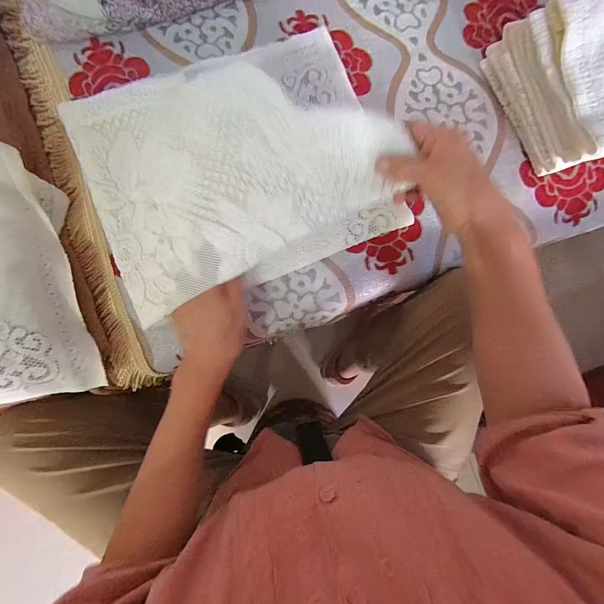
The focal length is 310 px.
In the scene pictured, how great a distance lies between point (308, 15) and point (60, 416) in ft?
2.218

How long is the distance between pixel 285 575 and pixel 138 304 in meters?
0.309

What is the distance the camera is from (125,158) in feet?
1.309

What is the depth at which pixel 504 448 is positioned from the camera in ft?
0.888

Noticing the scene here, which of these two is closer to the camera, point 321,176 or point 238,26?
point 321,176

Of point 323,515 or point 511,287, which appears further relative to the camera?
point 511,287

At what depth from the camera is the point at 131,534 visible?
0.281 m

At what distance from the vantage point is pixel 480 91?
446 millimetres

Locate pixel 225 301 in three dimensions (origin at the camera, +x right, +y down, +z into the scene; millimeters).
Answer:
(-86, -1, 346)

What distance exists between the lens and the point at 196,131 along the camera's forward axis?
32.2cm

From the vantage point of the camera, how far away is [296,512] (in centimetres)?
24.6

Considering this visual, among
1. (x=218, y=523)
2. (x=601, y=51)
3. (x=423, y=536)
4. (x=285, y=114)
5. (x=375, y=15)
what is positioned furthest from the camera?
(x=375, y=15)

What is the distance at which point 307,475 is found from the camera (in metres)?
0.276

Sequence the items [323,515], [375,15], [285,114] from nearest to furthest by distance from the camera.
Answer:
1. [323,515]
2. [285,114]
3. [375,15]

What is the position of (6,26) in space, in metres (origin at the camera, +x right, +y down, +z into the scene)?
(-0.415, -0.386, 0.434)

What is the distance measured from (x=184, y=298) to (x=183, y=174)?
135 millimetres

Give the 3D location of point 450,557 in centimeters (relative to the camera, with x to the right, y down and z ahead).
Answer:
(9.0, 15.5, 18.8)

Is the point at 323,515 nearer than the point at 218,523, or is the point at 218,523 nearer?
the point at 323,515

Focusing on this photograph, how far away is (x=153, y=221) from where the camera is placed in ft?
1.189

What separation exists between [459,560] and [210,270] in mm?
310

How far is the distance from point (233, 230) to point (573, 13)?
468 millimetres

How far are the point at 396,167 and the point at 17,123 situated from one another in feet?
1.611

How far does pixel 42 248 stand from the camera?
14.52 inches
